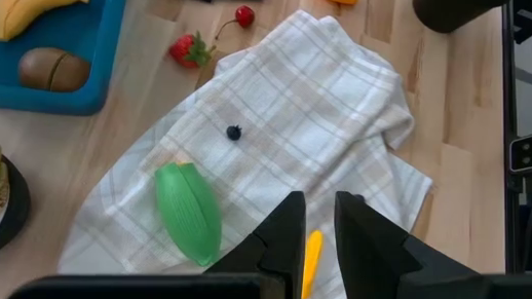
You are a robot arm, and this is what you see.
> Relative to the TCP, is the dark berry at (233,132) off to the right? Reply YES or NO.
NO.
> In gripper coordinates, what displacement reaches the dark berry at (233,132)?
Left: 7.1 centimeters; down: 3.9 centimeters; forward: 21.7 centimeters.
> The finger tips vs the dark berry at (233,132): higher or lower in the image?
Lower.
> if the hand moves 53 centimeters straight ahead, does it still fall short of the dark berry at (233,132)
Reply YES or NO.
NO.
